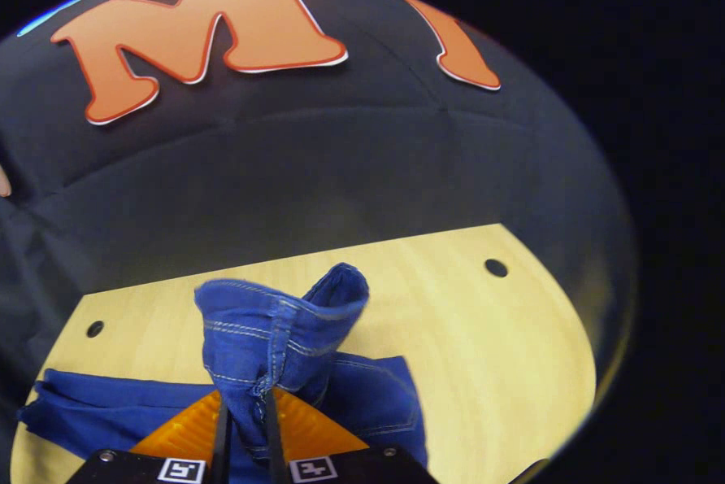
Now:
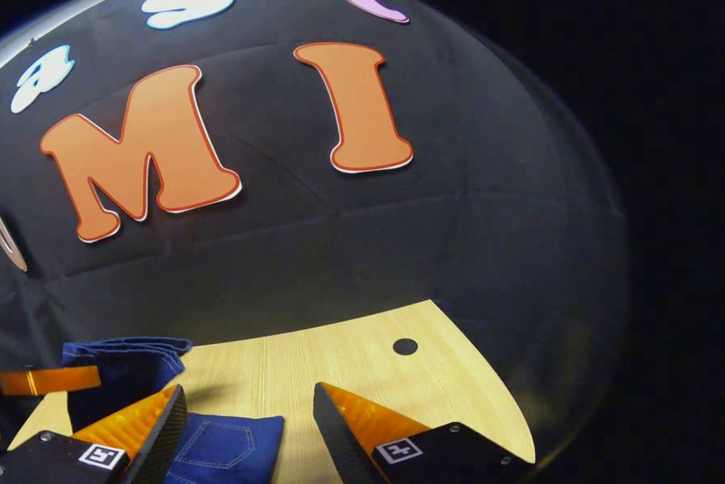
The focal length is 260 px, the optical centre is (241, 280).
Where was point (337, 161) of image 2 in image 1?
[444, 64]
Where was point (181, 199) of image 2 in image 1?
[260, 58]
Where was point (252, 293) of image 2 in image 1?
[336, 191]
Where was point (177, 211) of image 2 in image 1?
[252, 71]
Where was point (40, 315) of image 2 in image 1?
[31, 252]
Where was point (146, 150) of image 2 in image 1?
[216, 9]
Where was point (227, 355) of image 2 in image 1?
[291, 274]
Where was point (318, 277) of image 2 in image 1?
[412, 179]
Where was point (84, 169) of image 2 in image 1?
[114, 38]
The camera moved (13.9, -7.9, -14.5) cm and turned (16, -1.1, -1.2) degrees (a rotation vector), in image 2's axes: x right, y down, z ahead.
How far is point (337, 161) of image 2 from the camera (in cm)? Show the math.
In image 1: (444, 64)
Lens distortion: too large to triangulate
Estimated depth ~ 36.0 cm
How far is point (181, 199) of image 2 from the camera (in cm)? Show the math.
In image 1: (260, 58)
Lens distortion: too large to triangulate
Estimated depth ~ 42.1 cm
